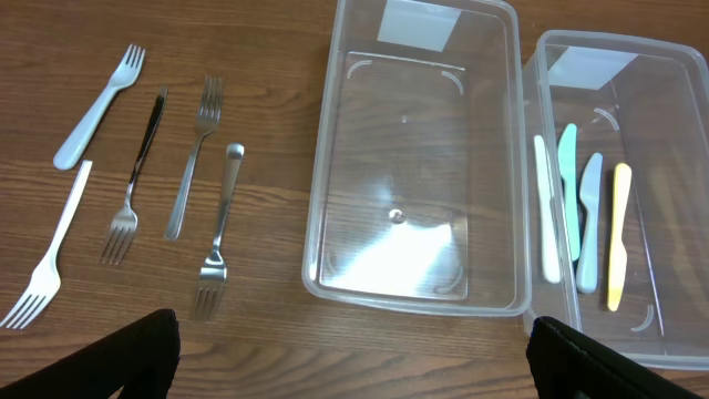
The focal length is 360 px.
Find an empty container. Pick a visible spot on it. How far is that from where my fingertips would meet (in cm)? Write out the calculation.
Where the fingertips would meet: pixel (352, 328), depth ≈ 9.5 cm
Empty container: pixel (415, 293), depth ≈ 37.4 cm
Ahead = object depth - fingertip depth = 37.4 - 9.5 = 27.9 cm
Right of the fingertips ≈ 6.3 cm
Down from the fingertips ≈ 6.2 cm
Distance = √(ahead² + right² + down²) = √(27.9² + 6.3² + 6.2²) = 29.3 cm
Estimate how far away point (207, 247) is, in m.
0.364
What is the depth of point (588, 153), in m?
0.445
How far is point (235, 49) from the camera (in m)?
0.435
